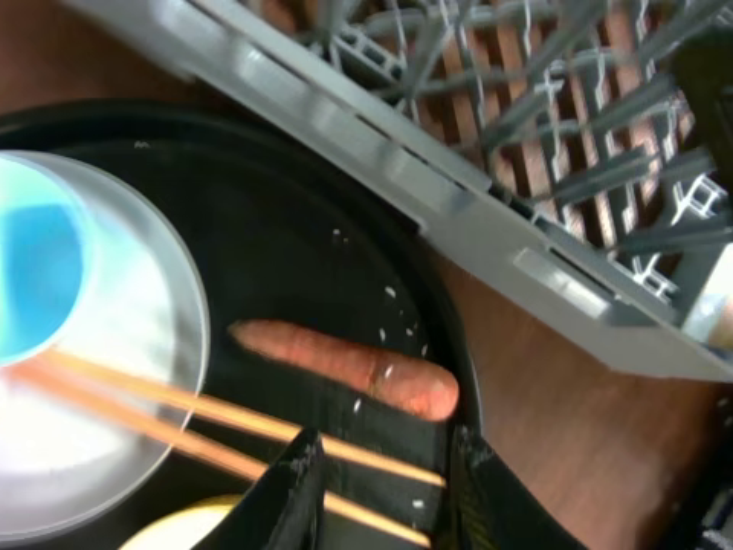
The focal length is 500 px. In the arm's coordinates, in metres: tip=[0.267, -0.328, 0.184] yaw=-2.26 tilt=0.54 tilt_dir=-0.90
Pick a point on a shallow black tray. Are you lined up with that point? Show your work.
Shallow black tray: pixel (254, 199)
Going straight down, the gripper lands at: (349, 363)
Gap right in the image ≈ -0.053 m
Gap up in the image ≈ 0.088 m
Image right, in the arm's axes = (cos(yaw), sin(yaw)) = (cos(-2.26), sin(-2.26)) = (-0.636, -0.772)
Image up, in the arm's axes = (-sin(yaw), cos(yaw)) = (0.772, -0.636)
Move = gap right · image right + gap up · image up = -0.053 · (-0.636, -0.772) + 0.088 · (0.772, -0.636) = (0.102, -0.015) m
Target = tip + move = (0.267, -0.328) + (0.102, -0.015) = (0.369, -0.343) m
Distance to move = √(0.102² + (-0.015)²) = 0.103 m
Lined up (within 0.02 m)? 0.103 ≥ 0.02, so no
